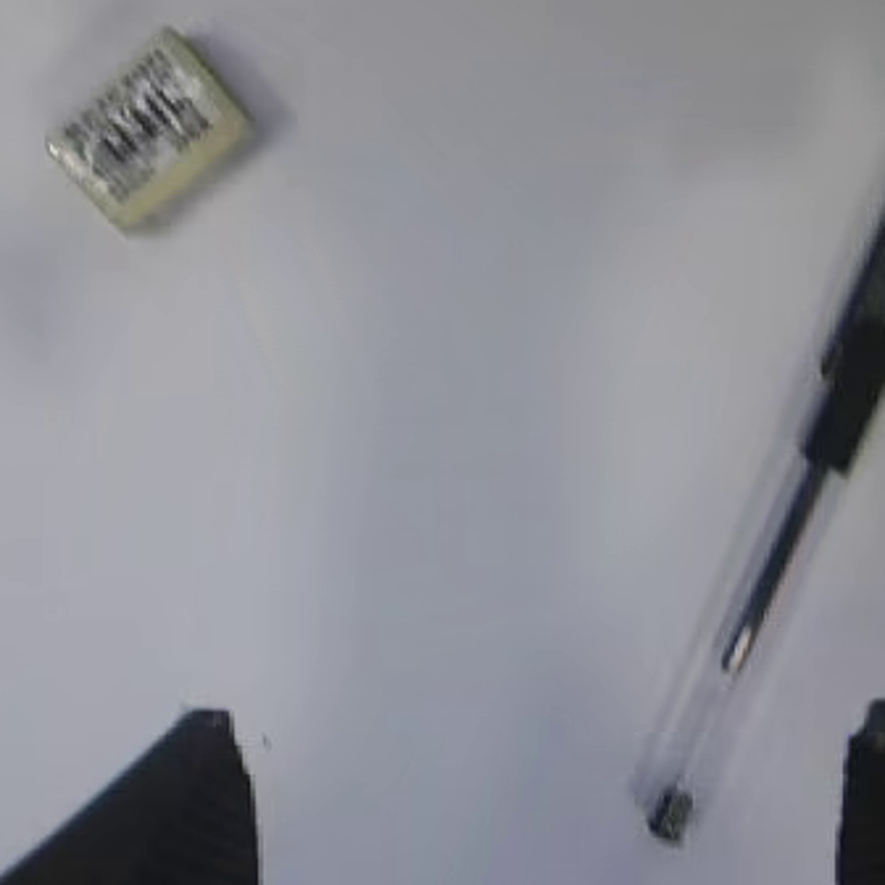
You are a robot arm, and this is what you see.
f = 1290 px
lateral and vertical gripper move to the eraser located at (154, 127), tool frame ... 6.9 cm left, then 3.2 cm up
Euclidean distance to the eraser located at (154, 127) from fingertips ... 16.7 cm
